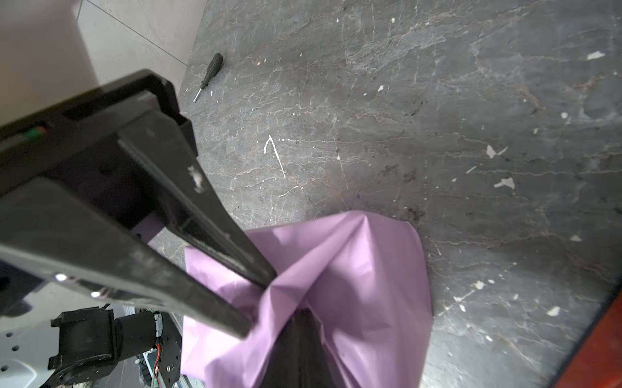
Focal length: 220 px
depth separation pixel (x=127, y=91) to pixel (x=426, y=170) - 9.4 cm
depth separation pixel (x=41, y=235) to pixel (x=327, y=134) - 19.5 cm
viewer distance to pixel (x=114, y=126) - 8.2 cm
